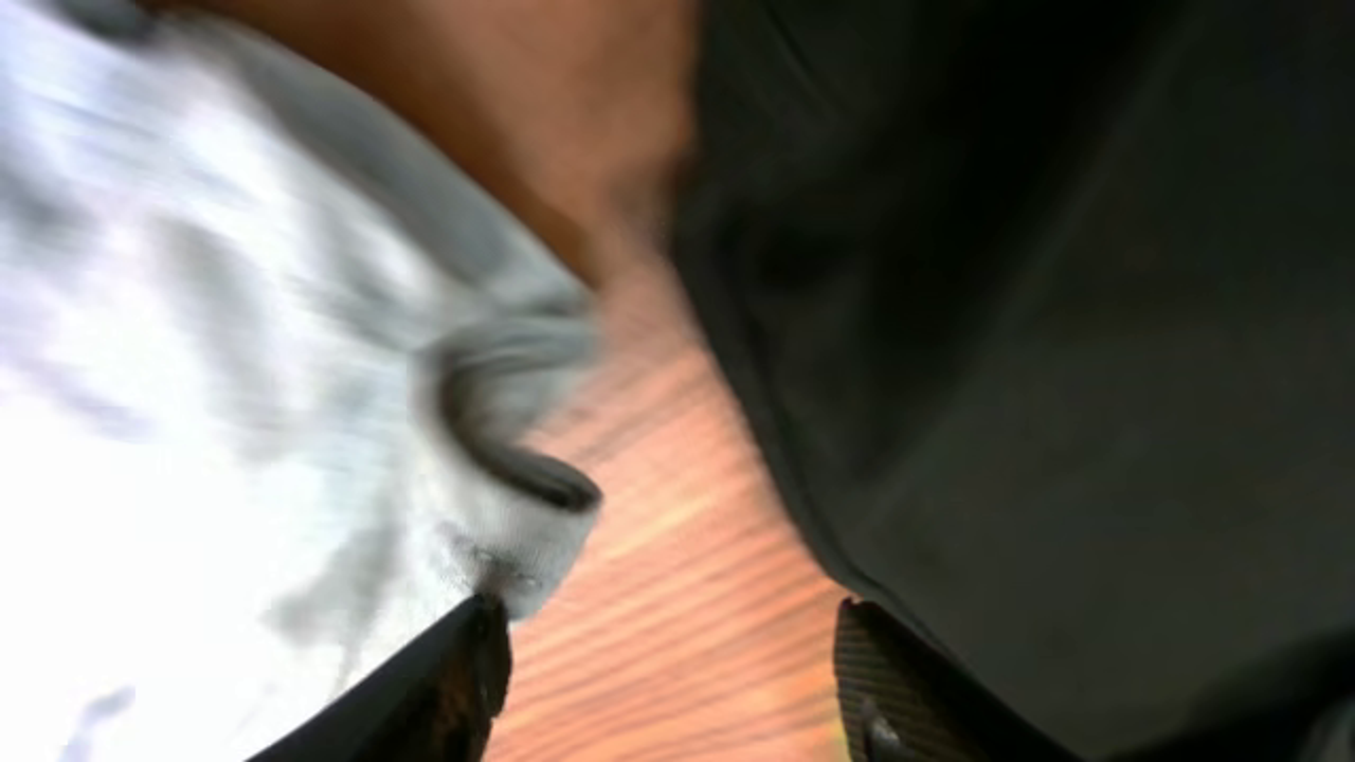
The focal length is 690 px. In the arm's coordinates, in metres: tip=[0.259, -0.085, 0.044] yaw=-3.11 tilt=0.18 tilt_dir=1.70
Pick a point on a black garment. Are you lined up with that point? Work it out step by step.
Black garment: pixel (1013, 236)
Spot straight below the gripper: (667, 393)
Error right in the image ≈ 0.053 m
Error up in the image ≈ 0.041 m
Image right, in the arm's axes = (cos(yaw), sin(yaw)) = (cos(-3.11), sin(-3.11)) = (-1.000, -0.032)
Image up, in the arm's axes = (-sin(yaw), cos(yaw)) = (0.032, -1.000)
Move = error right · image right + error up · image up = 0.053 · (-1.000, -0.032) + 0.041 · (0.032, -1.000) = (-0.052, -0.043) m
Target = tip + move = (0.259, -0.085) + (-0.052, -0.043) = (0.207, -0.128) m
Length of the move = √((-0.052)² + (-0.043)²) = 0.067 m
Lined up (within 0.02 m)? 0.067 ≥ 0.02, so no
